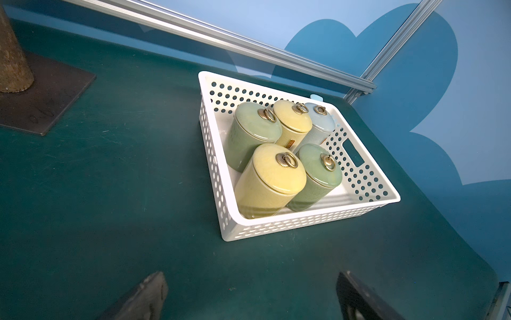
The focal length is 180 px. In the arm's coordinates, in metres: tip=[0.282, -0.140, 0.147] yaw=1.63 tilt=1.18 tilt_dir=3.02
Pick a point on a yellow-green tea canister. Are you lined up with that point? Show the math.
Yellow-green tea canister: pixel (272, 180)
Going straight down, the gripper lands at: (204, 301)
Error right in the image ≈ 0.046 m
Error up in the image ≈ 0.105 m
Image right, in the arm's axes = (cos(yaw), sin(yaw)) = (cos(1.63), sin(1.63)) = (-0.059, 0.998)
Image up, in the arm's axes = (-sin(yaw), cos(yaw)) = (-0.998, -0.059)
Move = error right × image right + error up × image up = 0.046 × (-0.059, 0.998) + 0.105 × (-0.998, -0.059) = (-0.108, 0.040) m
Goal = tip + move = (0.282, -0.140) + (-0.108, 0.040) = (0.174, -0.100) m
Length of the move = √((-0.108)² + 0.040²) = 0.115 m
Lined up (within 0.02 m)? 0.115 ≥ 0.02, so no
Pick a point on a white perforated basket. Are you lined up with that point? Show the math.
White perforated basket: pixel (366, 190)
Going straight down, the gripper lands at: (204, 301)
Error right in the image ≈ 0.299 m
Error up in the image ≈ 0.186 m
Image right, in the arm's axes = (cos(yaw), sin(yaw)) = (cos(1.63), sin(1.63)) = (-0.059, 0.998)
Image up, in the arm's axes = (-sin(yaw), cos(yaw)) = (-0.998, -0.059)
Move = error right × image right + error up × image up = 0.299 × (-0.059, 0.998) + 0.186 × (-0.998, -0.059) = (-0.203, 0.287) m
Goal = tip + move = (0.282, -0.140) + (-0.203, 0.287) = (0.079, 0.147) m
Length of the move = √((-0.203)² + 0.287²) = 0.352 m
Lined up (within 0.02 m)? 0.352 ≥ 0.02, so no
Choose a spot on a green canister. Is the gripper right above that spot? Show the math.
Green canister: pixel (323, 171)
Going straight down, the gripper lands at: (204, 301)
Error right in the image ≈ 0.128 m
Error up in the image ≈ 0.140 m
Image right, in the arm's axes = (cos(yaw), sin(yaw)) = (cos(1.63), sin(1.63)) = (-0.059, 0.998)
Image up, in the arm's axes = (-sin(yaw), cos(yaw)) = (-0.998, -0.059)
Move = error right × image right + error up × image up = 0.128 × (-0.059, 0.998) + 0.140 × (-0.998, -0.059) = (-0.147, 0.119) m
Goal = tip + move = (0.282, -0.140) + (-0.147, 0.119) = (0.135, -0.021) m
Length of the move = √((-0.147)² + 0.119²) = 0.189 m
Lined up (within 0.02 m)? 0.189 ≥ 0.02, so no
